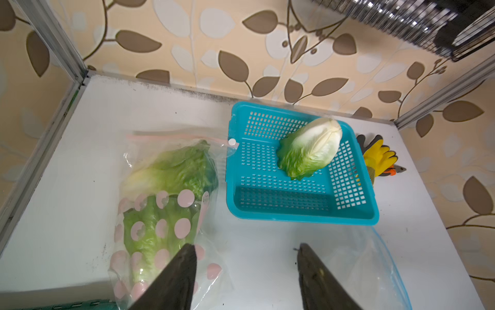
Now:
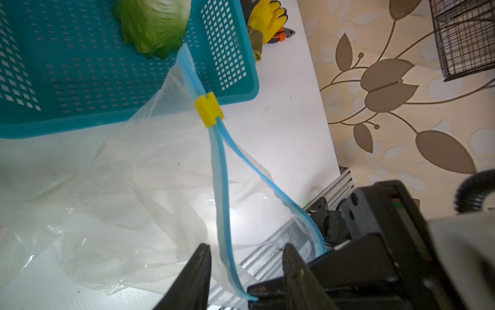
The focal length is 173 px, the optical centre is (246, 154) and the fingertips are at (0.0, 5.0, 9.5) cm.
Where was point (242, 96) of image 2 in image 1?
[363, 221]
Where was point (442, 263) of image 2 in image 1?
out of view
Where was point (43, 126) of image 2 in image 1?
[246, 214]
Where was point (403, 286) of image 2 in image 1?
out of view
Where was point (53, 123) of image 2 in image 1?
[249, 213]
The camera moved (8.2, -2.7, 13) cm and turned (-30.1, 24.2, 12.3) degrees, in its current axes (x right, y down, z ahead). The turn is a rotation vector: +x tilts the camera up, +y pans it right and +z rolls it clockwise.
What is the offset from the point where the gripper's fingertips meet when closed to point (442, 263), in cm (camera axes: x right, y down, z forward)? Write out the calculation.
Same point in image 1: out of view, so can't triangulate
Estimated depth ≈ 8.7 cm
Right of the camera ≈ 9.9 cm
Down from the camera ≈ 5.1 cm
From the fingertips = (right, down, depth) - fingertips = (9.9, 5.1, 8.7) - (0.0, 5.0, 9.5) = (9.9, 0.1, -0.8) cm
Would the fingertips close on that exact spot? no
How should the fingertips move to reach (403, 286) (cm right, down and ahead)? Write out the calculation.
Same point in image 1: out of view, so can't triangulate
Estimated depth ≈ 8.4 cm
Right of the camera ≈ 7.6 cm
Down from the camera ≈ 6.0 cm
From the fingertips = (right, down, depth) - fingertips = (7.6, 6.0, 8.4) - (0.0, 5.0, 9.5) = (7.6, 1.0, -1.1) cm
Would the fingertips close on that exact spot? no
